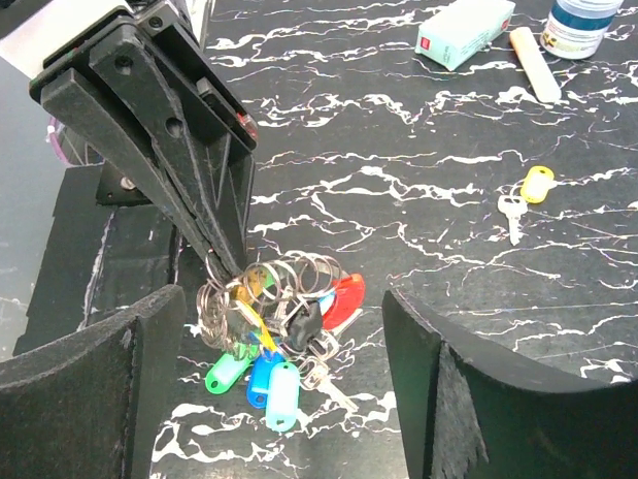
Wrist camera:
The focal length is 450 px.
- Pixel 544,49 is how far from pixel 556,38? Give it in centimeters. Digits only.
= 1.9
- Has pixel 401,165 got more than 22 centimeters of space between it and the camera?
= yes
- Guess how far pixel 258,332 is from the lens. Give it in centimeters. Digits only.
= 22.9
- In this picture, how far from the camera is pixel 23,147? Give it in centimeters. Digits only.
= 48.8
- Between pixel 356,218 and pixel 556,38, which is at greater depth?
= pixel 556,38
